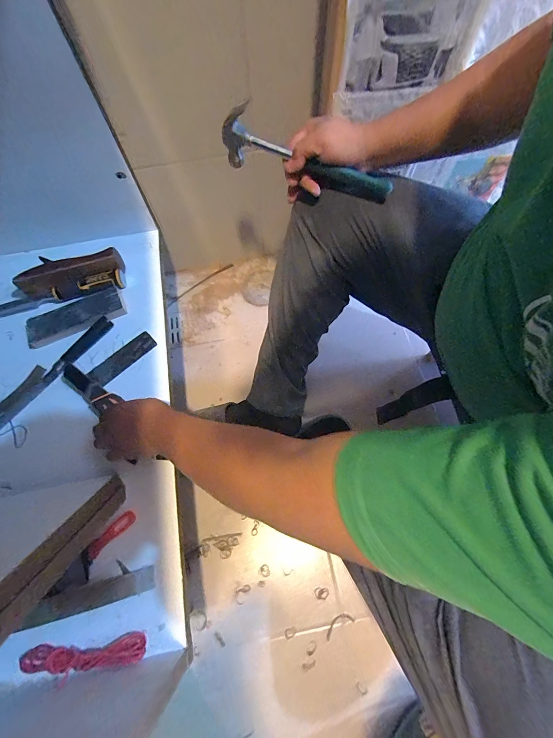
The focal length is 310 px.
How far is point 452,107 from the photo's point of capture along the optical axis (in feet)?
1.205

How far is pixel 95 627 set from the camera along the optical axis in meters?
0.435

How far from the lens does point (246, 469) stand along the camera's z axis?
25.5 centimetres

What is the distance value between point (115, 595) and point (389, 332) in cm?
72.9

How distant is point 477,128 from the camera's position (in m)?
0.378

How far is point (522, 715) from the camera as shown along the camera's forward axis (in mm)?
264

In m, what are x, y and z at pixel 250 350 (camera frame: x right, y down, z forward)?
(-0.063, -0.045, 0.772)

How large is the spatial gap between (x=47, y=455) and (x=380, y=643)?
25.87 inches

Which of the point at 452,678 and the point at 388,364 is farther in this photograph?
the point at 388,364

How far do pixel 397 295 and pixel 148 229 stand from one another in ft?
1.845

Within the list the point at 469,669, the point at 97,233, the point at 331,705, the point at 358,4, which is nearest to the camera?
the point at 469,669

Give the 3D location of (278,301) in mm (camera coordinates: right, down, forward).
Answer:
(4, -125, 578)

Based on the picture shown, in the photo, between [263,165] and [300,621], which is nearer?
[300,621]

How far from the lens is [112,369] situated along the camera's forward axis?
22.72 inches

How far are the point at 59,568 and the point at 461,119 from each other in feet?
2.225

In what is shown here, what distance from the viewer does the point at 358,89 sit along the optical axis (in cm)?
42.0

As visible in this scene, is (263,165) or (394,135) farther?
(263,165)

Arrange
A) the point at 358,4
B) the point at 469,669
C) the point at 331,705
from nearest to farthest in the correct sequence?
the point at 469,669, the point at 358,4, the point at 331,705

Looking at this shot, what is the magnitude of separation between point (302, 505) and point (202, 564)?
1.646 ft

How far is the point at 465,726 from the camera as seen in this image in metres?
0.274

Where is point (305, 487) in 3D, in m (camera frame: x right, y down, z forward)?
(0.020, 0.080, 0.211)

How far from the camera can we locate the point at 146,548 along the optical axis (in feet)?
1.541

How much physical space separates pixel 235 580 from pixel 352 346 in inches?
21.91
